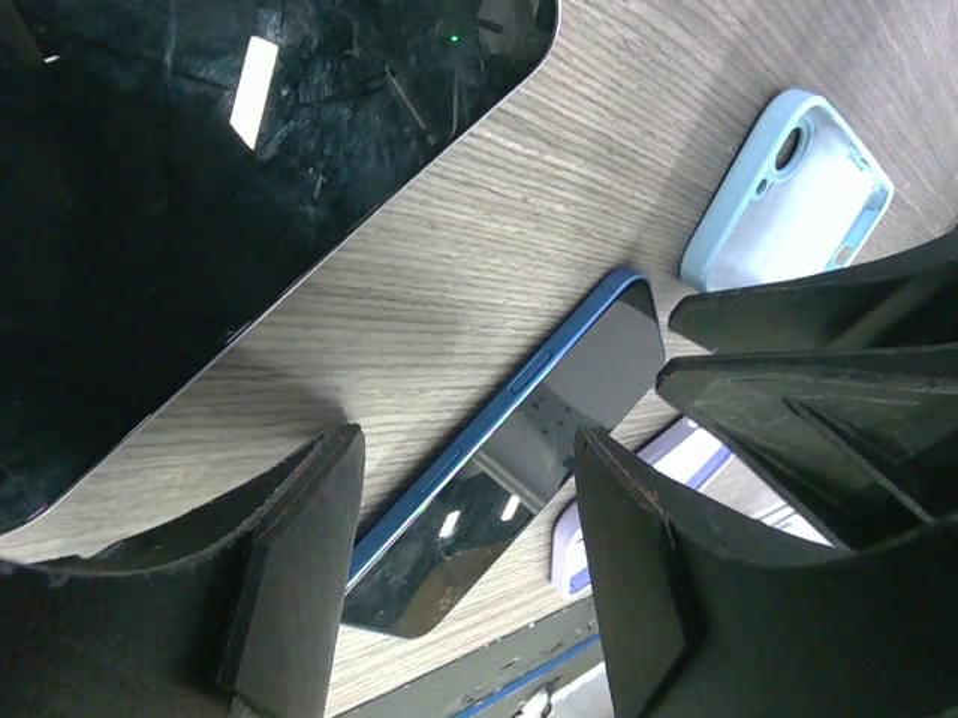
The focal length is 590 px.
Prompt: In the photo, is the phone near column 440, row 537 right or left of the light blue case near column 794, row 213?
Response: left

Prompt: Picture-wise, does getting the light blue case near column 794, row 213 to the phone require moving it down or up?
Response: down

